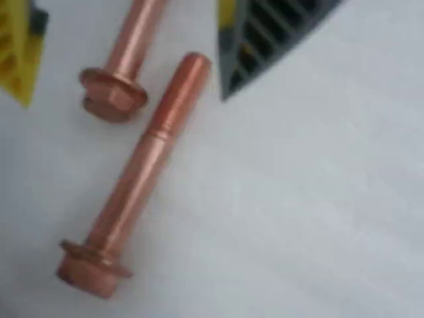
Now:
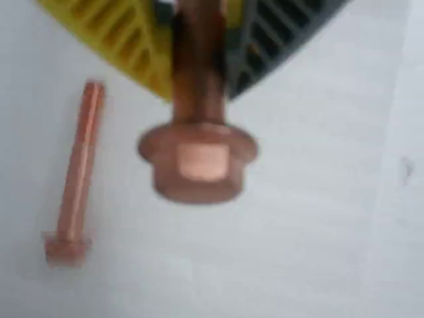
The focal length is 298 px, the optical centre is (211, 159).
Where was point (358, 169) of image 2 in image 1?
[366, 267]
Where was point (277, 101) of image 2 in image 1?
[301, 150]
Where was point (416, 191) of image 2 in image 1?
[417, 306]
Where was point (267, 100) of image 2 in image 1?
[288, 145]
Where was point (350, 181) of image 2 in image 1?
[352, 278]
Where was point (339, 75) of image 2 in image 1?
[391, 141]
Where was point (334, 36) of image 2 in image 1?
[406, 85]
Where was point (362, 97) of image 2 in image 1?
[407, 178]
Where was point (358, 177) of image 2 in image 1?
[363, 276]
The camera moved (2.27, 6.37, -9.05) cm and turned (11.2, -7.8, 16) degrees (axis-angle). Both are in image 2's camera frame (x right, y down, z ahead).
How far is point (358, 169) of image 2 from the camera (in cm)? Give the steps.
Match in image 1: (366, 267)
Lens distortion: small
Without the rotation = (366, 267) rotated by (-11.2, 7.8, -16) degrees = (477, 288)
Parallax in x = 477 − 358 = 119 px
Pixels from centre = 477 − 211 = 266 px
Depth = (focal length × move right − pixels from centre × move ahead) / parallax = (298 × 2.27 − 266 × (-9.05)) / 119 = (676.46 − (-2407.3)) / 119 = 3083.76 / 119 = 25.9 cm
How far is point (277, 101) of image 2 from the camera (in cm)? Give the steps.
Match in image 1: (301, 150)
Lens distortion: small
Without the rotation = (301, 150) rotated by (-11.2, 7.8, -16) degrees = (350, 177)
Parallax in y = 177 − 101 = 76 px
Pixels from centre = 177 − 159 = 18 px
Depth = (focal length × move down − pixels from centre × move ahead) / parallax = (298 × 6.37 − 18 × (-9.05)) / 76 = (1898.26 − (-162.9)) / 76 = 2061.16 / 76 = 27.1 cm
